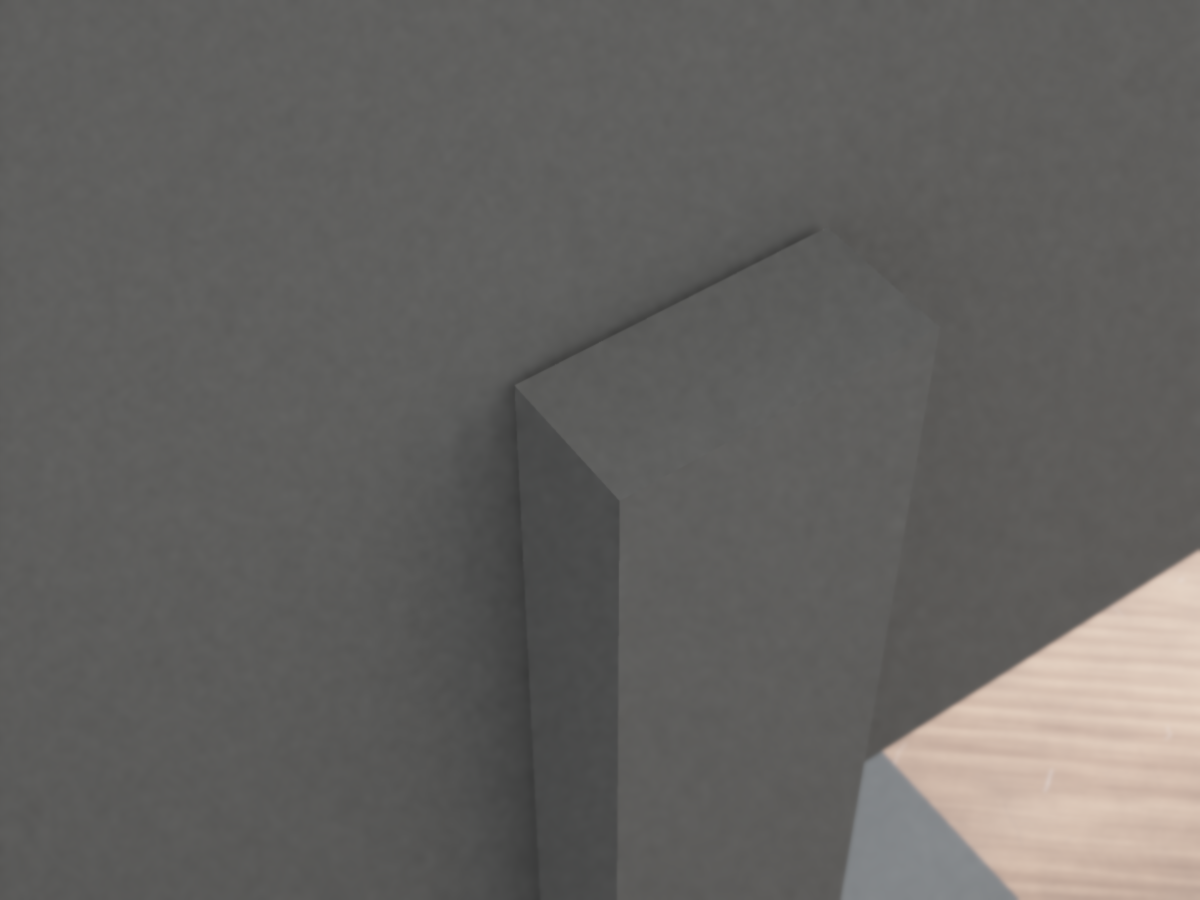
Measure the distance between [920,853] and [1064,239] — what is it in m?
0.236

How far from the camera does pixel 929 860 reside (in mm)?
542

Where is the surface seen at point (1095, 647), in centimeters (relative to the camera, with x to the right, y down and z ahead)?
(14.2, 5.7, 59.8)

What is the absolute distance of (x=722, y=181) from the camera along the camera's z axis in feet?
0.939

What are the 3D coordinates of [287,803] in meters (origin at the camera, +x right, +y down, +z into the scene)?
(-0.048, 0.055, 0.323)

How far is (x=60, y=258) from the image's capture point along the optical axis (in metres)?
0.225

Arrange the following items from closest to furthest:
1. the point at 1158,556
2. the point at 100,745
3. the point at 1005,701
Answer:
the point at 100,745 < the point at 1158,556 < the point at 1005,701

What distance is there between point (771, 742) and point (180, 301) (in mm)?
149

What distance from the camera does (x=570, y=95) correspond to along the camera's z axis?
0.257 metres

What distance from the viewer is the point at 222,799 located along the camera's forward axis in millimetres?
311

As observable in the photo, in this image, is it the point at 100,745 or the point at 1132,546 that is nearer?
the point at 100,745

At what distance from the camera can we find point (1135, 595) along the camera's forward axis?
61.0 centimetres

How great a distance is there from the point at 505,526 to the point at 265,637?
4.0 centimetres

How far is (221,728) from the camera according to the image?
0.982ft

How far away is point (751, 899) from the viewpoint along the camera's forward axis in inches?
15.29

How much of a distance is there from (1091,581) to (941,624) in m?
0.051

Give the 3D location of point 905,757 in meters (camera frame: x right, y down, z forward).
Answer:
(0.084, 0.085, 0.574)

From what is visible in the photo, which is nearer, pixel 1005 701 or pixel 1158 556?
pixel 1158 556

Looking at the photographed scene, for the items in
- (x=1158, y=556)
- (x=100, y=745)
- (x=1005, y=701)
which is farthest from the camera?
(x=1005, y=701)

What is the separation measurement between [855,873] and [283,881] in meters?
0.237

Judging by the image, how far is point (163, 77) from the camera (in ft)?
0.713

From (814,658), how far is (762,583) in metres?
0.032
